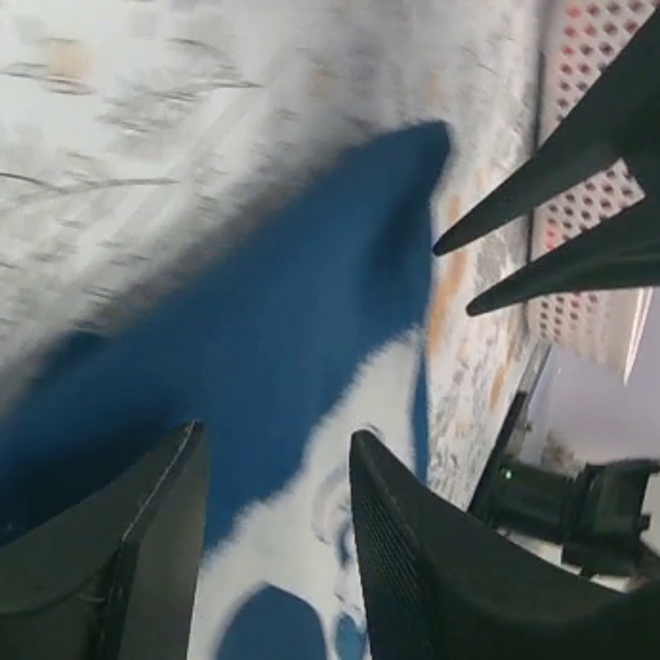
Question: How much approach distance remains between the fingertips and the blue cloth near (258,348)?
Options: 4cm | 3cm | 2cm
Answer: 4cm

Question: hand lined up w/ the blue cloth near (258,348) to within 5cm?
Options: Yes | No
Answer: Yes

